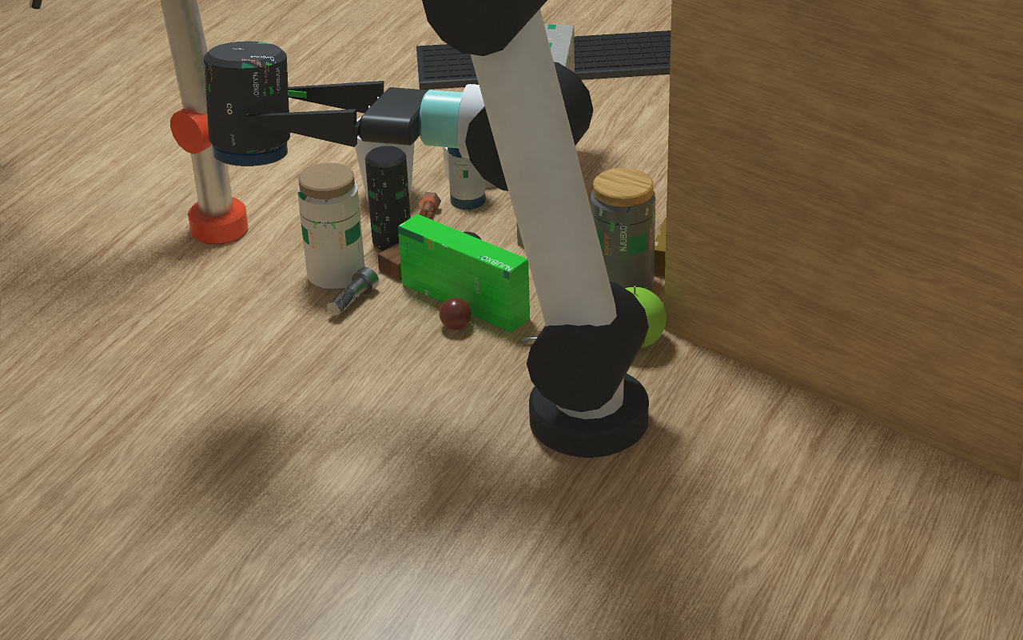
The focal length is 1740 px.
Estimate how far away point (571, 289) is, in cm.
183.5
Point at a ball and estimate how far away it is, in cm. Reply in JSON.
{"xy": [455, 314], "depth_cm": 210.8}
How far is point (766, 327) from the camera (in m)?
2.005
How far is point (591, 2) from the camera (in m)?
2.918
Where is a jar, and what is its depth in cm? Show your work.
Location: (330, 225)
Edges: (325, 163), (337, 289)
Span in pixels = √((337 − 325)² + (289 − 163)²) = 127 px
Real span ≈ 16.1 cm
Depth = focal length × real span ÷ span in pixels = 1740 × 16.1 ÷ 127 = 220.6 cm
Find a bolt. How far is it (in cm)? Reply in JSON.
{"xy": [429, 204], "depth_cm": 234.7}
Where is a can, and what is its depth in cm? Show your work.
Location: (387, 194)
Edges: (368, 199), (408, 196)
Span in pixels = √((408 − 368)² + (199 − 196)²) = 40 px
Real span ≈ 5.2 cm
Depth = focal length × real span ÷ span in pixels = 1740 × 5.2 ÷ 40 = 226.2 cm
